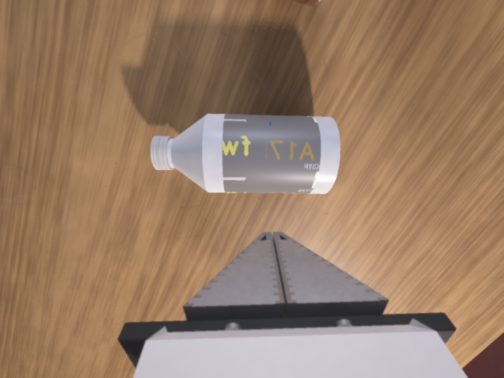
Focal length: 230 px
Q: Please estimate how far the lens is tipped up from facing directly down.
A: 21°
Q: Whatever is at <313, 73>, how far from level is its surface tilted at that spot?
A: 0°
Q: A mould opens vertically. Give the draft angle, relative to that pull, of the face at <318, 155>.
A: 77°
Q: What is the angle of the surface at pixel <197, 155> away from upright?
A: 53°
